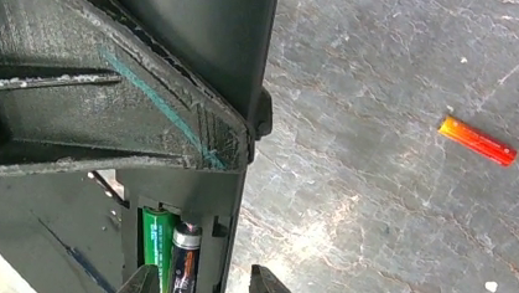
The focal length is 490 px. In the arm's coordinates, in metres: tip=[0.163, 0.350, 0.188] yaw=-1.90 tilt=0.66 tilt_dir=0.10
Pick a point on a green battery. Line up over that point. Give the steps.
Green battery: pixel (157, 222)
Where the gripper would land: (206, 268)
Error right in the image ≈ -0.015 m
Error up in the image ≈ 0.015 m
Image right, in the arm's axes = (cos(yaw), sin(yaw)) = (cos(-1.90), sin(-1.90)) = (-0.323, -0.946)
Image up, in the arm's axes = (-sin(yaw), cos(yaw)) = (0.946, -0.323)
Move = error right × image right + error up × image up = -0.015 × (-0.323, -0.946) + 0.015 × (0.946, -0.323) = (0.019, 0.009) m
Goal = tip + move = (0.163, 0.350) + (0.019, 0.009) = (0.182, 0.359) m
Length of the move = √(0.019² + 0.009²) = 0.021 m
Already lined up (within 0.02 m)? 0.021 ≥ 0.02, so no
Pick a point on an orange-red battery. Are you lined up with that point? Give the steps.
Orange-red battery: pixel (455, 129)
Where the gripper would land: (206, 268)
Error right in the image ≈ 0.094 m
Error up in the image ≈ 0.028 m
Image right, in the arm's axes = (cos(yaw), sin(yaw)) = (cos(-1.90), sin(-1.90)) = (-0.323, -0.946)
Image up, in the arm's axes = (-sin(yaw), cos(yaw)) = (0.946, -0.323)
Move = error right × image right + error up × image up = 0.094 × (-0.323, -0.946) + 0.028 × (0.946, -0.323) = (-0.004, -0.098) m
Goal = tip + move = (0.163, 0.350) + (-0.004, -0.098) = (0.159, 0.252) m
Length of the move = √((-0.004)² + (-0.098)²) = 0.098 m
Lined up (within 0.02 m)? 0.098 ≥ 0.02, so no
